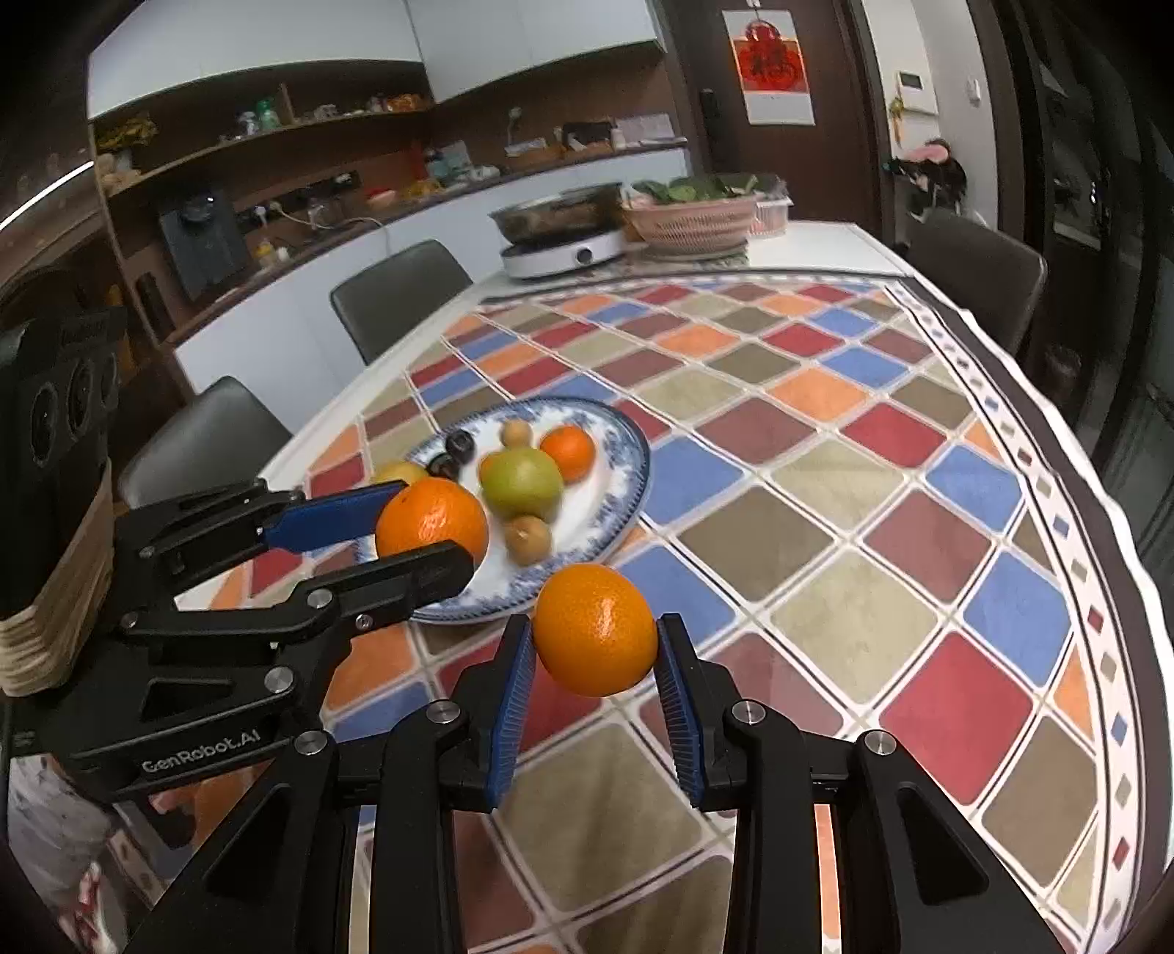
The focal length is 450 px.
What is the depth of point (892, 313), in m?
0.414
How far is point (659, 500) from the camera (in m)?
0.276
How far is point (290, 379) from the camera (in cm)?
93.1
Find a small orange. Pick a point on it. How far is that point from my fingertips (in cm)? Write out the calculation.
Where the fingertips would meet: at (597, 630), depth ≈ 12.9 cm
Small orange: at (596, 630), depth ≈ 10.7 cm
Forward = object depth − fingertip depth = 10.7 − 12.9 = -2.2 cm
Right of the fingertips ≈ -0.1 cm
Down from the fingertips ≈ -0.6 cm
Total distance = √(forward² + right² + down²) = √((-2.2)² + (-0.1)² + (-0.6)²) = 2.3 cm
